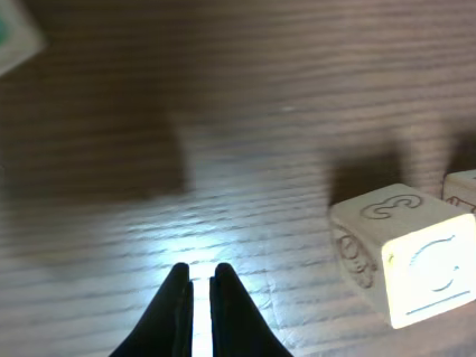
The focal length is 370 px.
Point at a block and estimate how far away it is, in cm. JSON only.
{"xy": [403, 234], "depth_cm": 10.3}
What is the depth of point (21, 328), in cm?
12.1
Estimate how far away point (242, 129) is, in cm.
12.0
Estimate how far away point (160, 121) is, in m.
0.115
